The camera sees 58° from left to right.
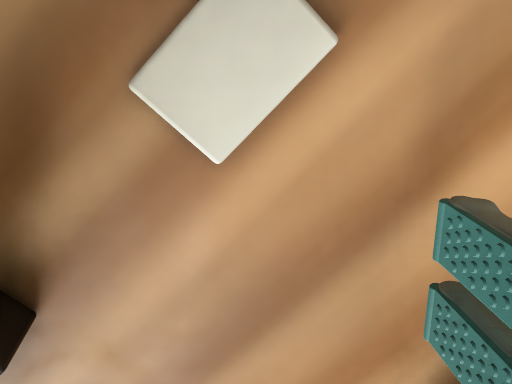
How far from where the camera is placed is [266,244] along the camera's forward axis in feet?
0.552

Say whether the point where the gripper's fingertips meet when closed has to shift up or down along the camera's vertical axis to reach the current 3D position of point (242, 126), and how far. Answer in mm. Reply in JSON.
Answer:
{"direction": "up", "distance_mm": 46}

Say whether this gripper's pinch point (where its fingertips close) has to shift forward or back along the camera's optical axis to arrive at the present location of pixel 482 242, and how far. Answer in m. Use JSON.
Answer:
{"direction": "back", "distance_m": 0.021}

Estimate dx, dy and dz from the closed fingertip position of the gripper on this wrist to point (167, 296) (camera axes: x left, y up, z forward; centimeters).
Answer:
(2.3, -1.4, 4.5)

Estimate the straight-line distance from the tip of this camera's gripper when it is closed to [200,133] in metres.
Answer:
0.047

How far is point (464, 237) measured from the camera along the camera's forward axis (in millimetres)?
113

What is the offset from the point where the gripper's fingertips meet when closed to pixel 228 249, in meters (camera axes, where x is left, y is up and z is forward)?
(0.000, 0.004, 0.040)

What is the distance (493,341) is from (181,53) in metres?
0.112

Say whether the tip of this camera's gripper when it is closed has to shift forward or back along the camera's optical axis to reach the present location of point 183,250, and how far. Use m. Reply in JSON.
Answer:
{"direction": "forward", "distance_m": 0.039}

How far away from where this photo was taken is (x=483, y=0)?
14.3cm

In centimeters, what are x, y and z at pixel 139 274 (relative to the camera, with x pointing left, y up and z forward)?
(4.3, -3.0, 16.8)

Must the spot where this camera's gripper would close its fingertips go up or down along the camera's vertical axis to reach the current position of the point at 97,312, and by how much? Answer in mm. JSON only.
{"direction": "down", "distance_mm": 20}

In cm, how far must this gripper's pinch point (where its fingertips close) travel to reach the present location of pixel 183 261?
4.3

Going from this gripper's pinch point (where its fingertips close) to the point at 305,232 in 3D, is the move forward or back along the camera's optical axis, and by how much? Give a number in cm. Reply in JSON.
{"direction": "forward", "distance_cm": 4.0}

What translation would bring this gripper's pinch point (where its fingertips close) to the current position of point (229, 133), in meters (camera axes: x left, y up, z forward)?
(-0.002, 0.044, 0.018)

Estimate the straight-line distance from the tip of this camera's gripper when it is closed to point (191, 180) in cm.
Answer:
4.3

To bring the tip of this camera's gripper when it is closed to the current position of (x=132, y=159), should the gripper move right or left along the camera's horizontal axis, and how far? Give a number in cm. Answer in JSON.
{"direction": "left", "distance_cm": 3.1}

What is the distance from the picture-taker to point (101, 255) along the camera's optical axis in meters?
0.164

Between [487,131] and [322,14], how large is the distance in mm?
71

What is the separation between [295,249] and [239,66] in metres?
0.070
